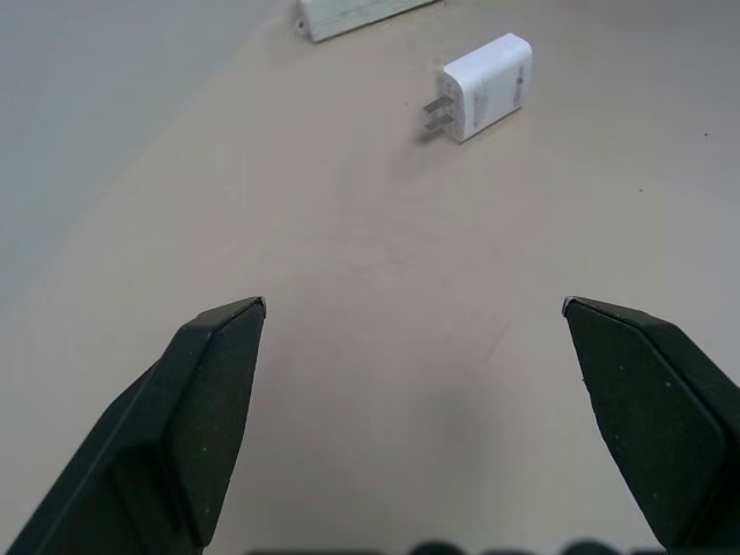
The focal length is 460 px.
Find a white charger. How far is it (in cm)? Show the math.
Position in the image: (483, 86)
Edges: (433, 116), (531, 57)
Size in pixels = √((531 − 433)² + (116 − 57)²) = 114 px
True size ≈ 5.4 cm
Depth = focal length × true size ÷ size in pixels = 460 × 5.4 ÷ 114 = 21.8 cm
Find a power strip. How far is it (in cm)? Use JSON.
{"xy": [325, 20], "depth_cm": 28.8}
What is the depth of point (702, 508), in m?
0.062
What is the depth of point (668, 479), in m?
0.068
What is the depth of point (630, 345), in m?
0.077
